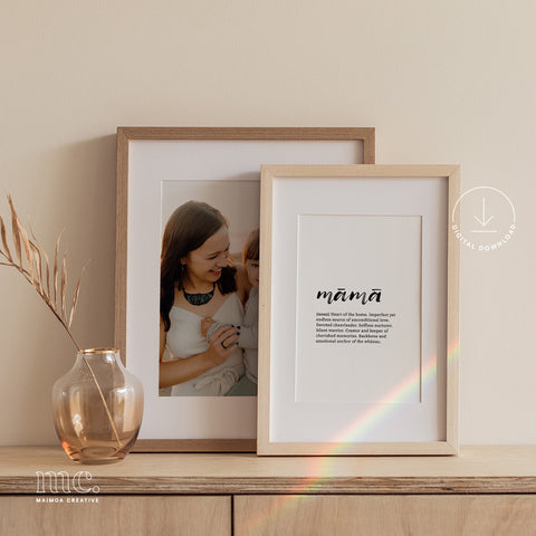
range to the large wooden frame at pixel (151,214) (feet): 4.7
3D distance between the large wooden frame at pixel (151,214) and the white art print at pixel (357,310) (feet): 1.2
the white art print at pixel (357,310) end-to-end length (feet): 1.5
